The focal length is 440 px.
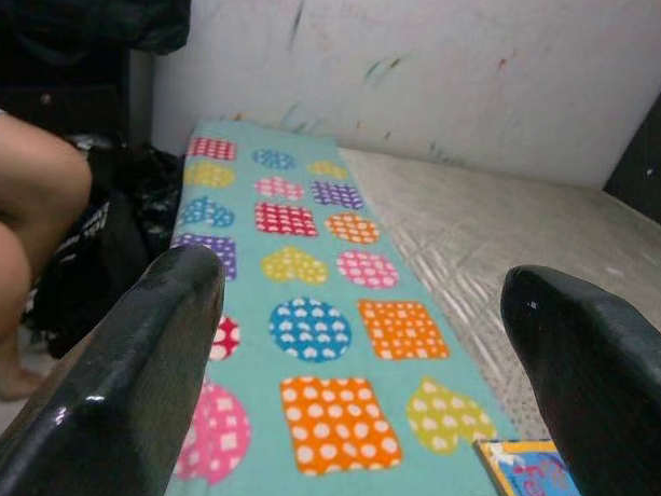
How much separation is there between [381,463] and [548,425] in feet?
1.425

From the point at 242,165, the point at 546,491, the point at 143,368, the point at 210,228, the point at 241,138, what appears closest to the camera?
the point at 143,368

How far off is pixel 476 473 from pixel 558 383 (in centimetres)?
48.2

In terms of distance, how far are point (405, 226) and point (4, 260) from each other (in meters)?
0.758

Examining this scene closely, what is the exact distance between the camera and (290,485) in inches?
16.65

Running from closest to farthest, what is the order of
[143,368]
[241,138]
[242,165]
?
[143,368] < [242,165] < [241,138]

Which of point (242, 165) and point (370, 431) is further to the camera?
point (242, 165)

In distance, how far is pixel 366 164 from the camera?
4.364ft

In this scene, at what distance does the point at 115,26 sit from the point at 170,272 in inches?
37.19

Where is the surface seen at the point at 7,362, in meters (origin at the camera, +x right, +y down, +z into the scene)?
(-0.576, 0.205, 0.791)

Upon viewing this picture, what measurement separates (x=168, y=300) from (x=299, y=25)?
1334 mm

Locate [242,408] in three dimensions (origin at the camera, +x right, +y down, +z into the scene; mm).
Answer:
(-97, 177, 486)

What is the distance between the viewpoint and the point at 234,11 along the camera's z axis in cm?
118.8

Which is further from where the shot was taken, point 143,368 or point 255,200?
point 255,200

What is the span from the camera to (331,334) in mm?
629

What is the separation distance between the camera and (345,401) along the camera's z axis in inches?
20.87

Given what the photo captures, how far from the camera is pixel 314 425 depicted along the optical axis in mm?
489

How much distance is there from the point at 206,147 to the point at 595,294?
1.110 m

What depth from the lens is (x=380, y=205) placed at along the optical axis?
108.0 centimetres

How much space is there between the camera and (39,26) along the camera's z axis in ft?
2.678

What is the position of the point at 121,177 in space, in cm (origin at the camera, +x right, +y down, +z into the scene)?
(-44.9, -15.2, 95.1)

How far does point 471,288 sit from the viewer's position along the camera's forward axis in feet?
2.762
